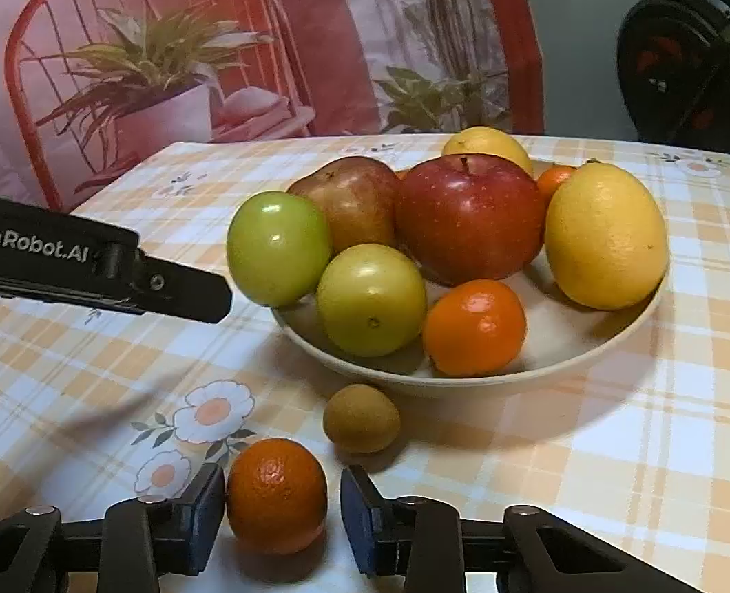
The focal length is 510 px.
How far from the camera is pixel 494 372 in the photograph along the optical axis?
0.656ft

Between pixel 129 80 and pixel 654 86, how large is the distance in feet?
4.001

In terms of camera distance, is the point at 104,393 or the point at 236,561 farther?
the point at 104,393

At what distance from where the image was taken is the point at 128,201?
504 mm

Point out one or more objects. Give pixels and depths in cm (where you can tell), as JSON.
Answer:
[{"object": "bowl", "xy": [569, 351]}, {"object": "loose mandarin", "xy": [276, 494], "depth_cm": 12.6}, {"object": "small brown fruit", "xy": [360, 418], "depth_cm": 17.3}]

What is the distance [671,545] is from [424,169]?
18.2 centimetres

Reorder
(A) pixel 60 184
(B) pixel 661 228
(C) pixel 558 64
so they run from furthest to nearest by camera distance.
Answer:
(C) pixel 558 64
(A) pixel 60 184
(B) pixel 661 228

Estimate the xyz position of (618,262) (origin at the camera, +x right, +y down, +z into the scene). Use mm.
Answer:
(100, -16, 186)

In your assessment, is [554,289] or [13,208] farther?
[554,289]

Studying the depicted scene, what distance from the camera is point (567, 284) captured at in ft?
0.682

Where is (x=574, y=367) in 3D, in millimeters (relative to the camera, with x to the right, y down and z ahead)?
(73, 22, 166)

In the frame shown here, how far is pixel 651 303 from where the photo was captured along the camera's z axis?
0.590 ft

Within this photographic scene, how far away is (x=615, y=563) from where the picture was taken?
2.69 inches

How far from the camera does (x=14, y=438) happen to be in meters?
0.233

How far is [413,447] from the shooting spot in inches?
7.31

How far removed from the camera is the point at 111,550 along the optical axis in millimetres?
68

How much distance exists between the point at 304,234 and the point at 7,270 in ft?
0.409

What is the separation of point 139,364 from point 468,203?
7.52 inches
